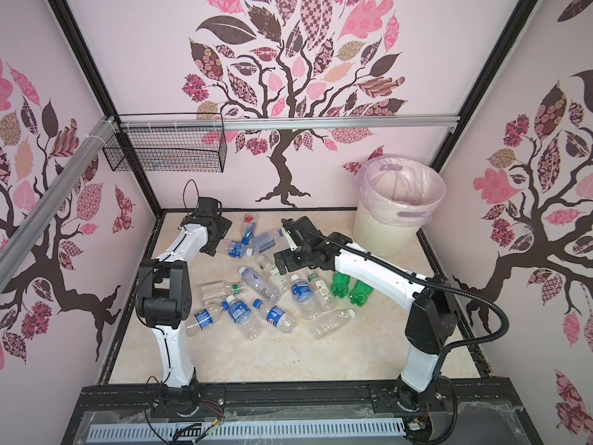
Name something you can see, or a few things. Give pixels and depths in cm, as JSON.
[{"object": "square clear bottle green ring", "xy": [214, 292], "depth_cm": 95.1}, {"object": "white ribbed waste bin", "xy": [376, 236], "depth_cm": 99.3}, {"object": "clear empty bottle white cap", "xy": [318, 327], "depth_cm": 88.1}, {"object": "black corrugated cable conduit", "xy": [345, 250], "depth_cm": 58.7}]
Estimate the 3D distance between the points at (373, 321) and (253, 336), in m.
0.407
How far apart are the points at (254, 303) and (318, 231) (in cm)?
38.0
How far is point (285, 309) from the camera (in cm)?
93.2
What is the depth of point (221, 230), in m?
0.912
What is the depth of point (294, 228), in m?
0.676
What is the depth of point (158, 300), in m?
0.539
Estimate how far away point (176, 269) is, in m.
0.530
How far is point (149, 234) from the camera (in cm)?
120.3
